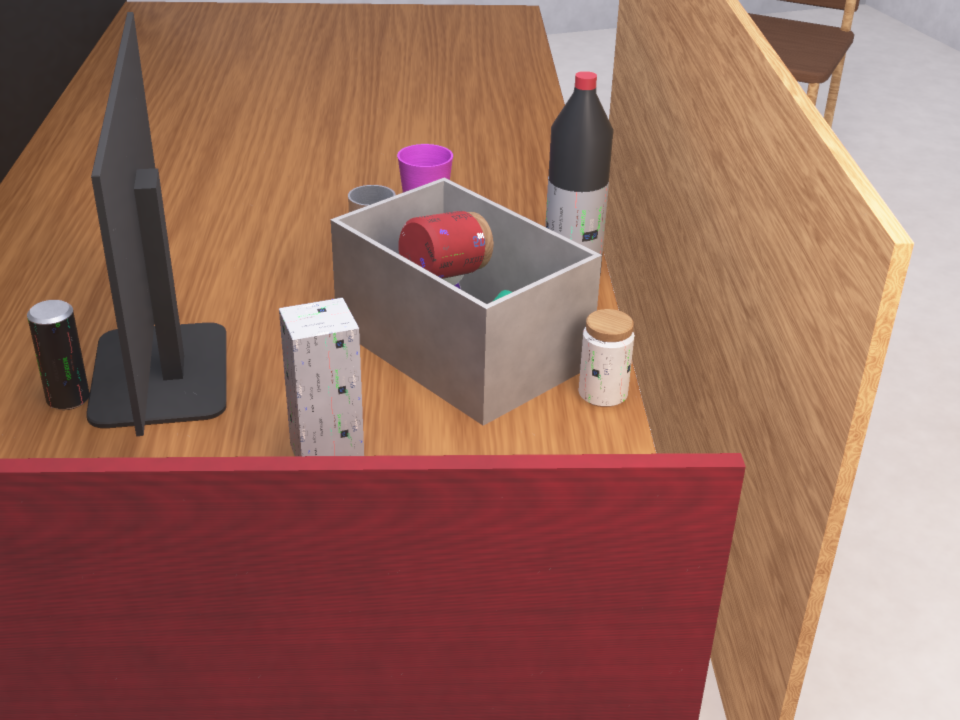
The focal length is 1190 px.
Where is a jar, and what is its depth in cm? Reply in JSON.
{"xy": [447, 243], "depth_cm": 150.8}
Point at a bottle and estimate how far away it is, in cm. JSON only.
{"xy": [580, 167], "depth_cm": 166.5}
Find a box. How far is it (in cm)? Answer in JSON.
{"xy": [322, 379], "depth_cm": 132.0}
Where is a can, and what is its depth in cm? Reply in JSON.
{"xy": [58, 354], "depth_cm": 143.9}
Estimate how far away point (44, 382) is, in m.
1.466
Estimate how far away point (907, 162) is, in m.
3.729
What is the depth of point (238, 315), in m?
1.684
